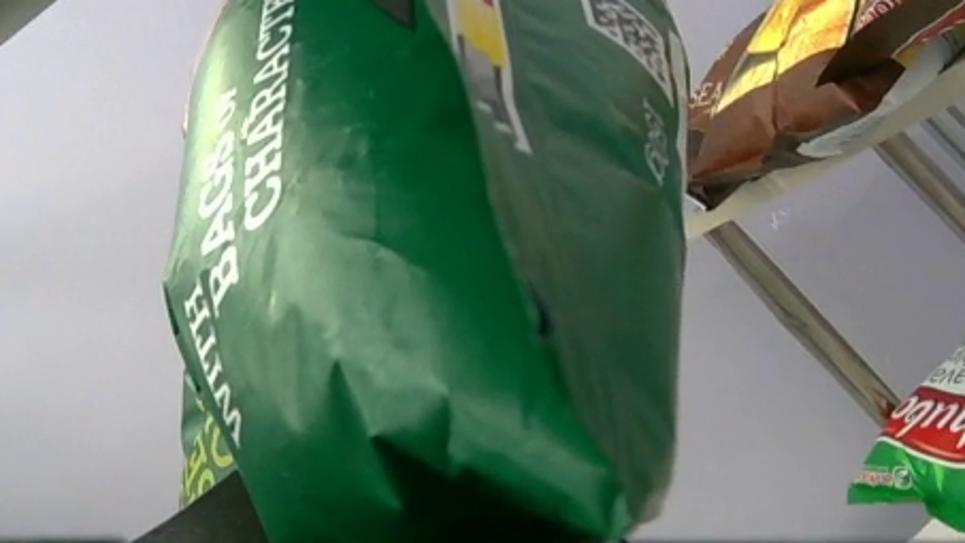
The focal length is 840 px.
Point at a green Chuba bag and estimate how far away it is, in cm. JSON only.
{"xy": [422, 282], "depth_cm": 6.8}
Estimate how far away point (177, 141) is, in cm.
81.0
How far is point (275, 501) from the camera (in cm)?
7.4
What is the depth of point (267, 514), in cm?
7.5
